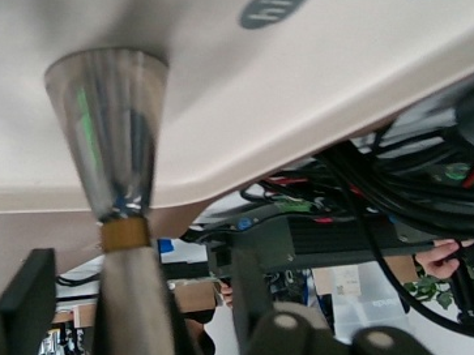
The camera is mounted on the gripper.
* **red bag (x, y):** no red bag visible
* **silver jigger position in the image:** x=107, y=131
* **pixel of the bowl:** no bowl in this image
